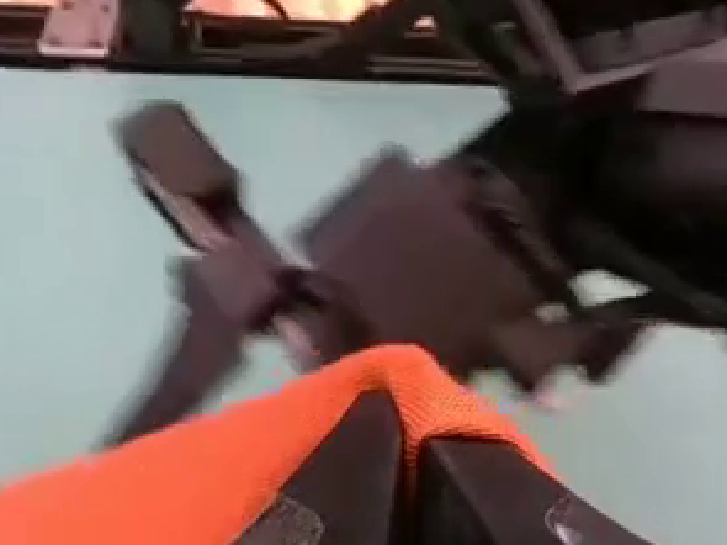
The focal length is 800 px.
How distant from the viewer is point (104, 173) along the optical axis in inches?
21.04

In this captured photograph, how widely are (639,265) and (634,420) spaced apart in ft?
0.835

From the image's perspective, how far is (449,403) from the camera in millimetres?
101

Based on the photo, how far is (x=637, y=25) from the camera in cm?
24.2

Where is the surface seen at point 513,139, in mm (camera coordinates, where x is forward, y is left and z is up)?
(234, -43, 38)

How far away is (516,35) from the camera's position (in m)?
0.228

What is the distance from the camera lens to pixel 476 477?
79 millimetres

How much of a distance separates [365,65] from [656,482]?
1.253 ft

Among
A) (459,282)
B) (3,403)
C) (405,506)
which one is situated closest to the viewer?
(405,506)

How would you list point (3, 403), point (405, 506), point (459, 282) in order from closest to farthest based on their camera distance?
point (405, 506) < point (459, 282) < point (3, 403)

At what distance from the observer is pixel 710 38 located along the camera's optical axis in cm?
24.1

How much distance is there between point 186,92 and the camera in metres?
0.606

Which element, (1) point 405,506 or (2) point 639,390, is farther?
(2) point 639,390

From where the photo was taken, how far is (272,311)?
225mm

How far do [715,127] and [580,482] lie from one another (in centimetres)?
25.2

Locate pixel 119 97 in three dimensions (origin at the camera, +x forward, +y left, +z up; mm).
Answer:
(598, 184, 132)

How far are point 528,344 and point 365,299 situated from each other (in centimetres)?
3.7

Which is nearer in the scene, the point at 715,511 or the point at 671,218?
the point at 671,218

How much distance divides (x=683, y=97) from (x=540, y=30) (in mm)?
42

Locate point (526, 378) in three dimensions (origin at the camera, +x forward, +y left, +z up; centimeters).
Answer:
(17.3, -3.5, -2.3)

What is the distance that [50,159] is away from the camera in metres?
0.534

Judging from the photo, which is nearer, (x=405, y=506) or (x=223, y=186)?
(x=405, y=506)

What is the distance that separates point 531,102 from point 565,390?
0.262 m
